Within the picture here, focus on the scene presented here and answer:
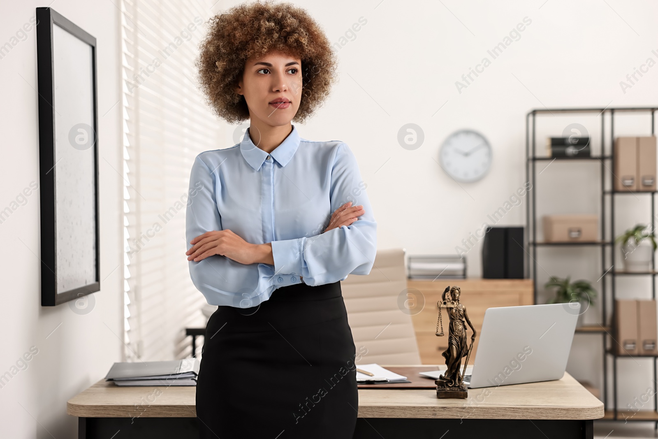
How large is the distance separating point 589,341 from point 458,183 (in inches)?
55.9

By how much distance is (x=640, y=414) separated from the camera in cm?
369

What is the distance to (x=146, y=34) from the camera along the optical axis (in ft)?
7.89

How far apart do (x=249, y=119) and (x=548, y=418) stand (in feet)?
3.76

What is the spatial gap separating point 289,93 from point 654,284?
11.0 feet

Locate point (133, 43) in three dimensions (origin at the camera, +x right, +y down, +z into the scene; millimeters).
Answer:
(-784, -705, 2254)

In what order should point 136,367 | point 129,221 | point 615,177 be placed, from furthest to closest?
point 615,177 > point 129,221 > point 136,367

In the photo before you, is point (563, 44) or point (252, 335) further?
point (563, 44)

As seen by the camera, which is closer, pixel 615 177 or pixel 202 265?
pixel 202 265

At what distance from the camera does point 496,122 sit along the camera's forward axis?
387 centimetres

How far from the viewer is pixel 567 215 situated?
3.65 meters

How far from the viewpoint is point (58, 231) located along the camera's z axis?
1584mm

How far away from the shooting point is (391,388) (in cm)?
162

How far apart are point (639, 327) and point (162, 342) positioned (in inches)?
115

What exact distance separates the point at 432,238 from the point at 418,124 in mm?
785

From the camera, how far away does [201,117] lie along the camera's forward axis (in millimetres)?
3326

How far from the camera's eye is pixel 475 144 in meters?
3.85

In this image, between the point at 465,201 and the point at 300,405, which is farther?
the point at 465,201

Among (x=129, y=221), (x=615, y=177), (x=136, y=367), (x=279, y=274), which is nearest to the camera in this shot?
(x=279, y=274)

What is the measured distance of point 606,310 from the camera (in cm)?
384

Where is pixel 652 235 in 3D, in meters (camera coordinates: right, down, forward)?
(2.06, 0.10, 3.58)

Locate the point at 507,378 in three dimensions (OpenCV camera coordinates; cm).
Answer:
(51, 46, 161)

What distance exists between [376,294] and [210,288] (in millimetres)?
1290
